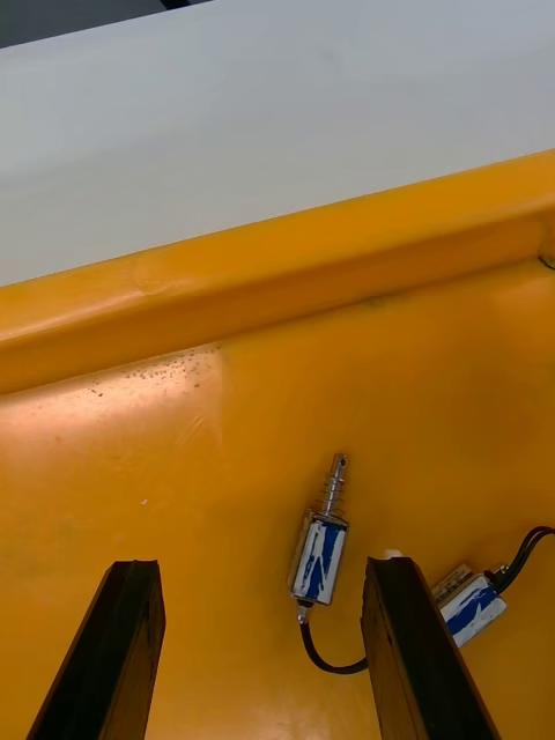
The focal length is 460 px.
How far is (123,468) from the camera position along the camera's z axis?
17.8 cm

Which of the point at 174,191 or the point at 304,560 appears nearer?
the point at 304,560

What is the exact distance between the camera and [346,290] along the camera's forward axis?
15.6cm

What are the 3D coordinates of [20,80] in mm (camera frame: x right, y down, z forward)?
(-105, -118, 191)

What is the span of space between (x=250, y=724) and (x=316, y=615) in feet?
0.16

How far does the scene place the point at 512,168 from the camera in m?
0.12

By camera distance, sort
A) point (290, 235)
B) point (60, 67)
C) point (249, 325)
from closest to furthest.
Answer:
point (290, 235) → point (249, 325) → point (60, 67)

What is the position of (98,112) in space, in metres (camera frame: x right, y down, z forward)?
(-0.071, -0.104, 0.190)

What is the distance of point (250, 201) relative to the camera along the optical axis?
0.19 m

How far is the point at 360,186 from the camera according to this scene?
18.8cm

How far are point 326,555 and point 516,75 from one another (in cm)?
21.2

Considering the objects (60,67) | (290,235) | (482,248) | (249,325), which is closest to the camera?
(290,235)

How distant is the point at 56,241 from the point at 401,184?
0.477ft

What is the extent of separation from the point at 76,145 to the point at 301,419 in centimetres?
14.7

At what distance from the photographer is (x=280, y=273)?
118 millimetres

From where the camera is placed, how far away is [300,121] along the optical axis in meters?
0.19

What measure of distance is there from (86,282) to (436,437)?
14.0 cm

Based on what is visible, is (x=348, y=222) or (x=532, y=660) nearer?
(x=348, y=222)

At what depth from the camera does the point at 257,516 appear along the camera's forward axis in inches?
6.97

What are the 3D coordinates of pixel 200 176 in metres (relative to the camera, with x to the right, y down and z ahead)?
(-0.027, -0.076, 0.189)

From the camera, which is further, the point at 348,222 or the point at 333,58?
the point at 333,58

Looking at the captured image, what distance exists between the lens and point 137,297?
11.7 centimetres

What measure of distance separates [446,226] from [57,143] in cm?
16.3
